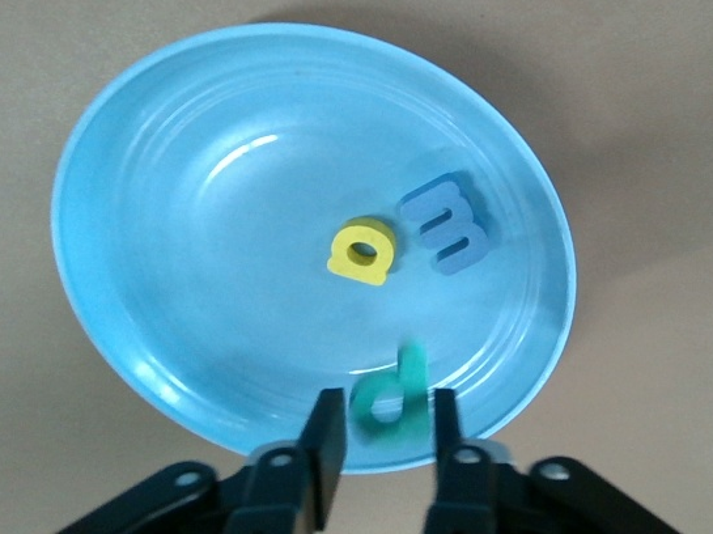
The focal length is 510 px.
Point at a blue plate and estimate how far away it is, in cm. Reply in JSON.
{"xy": [194, 233], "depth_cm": 20.6}
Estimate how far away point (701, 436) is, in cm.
24.5
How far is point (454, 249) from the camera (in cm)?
19.8
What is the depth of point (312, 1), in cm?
16.9
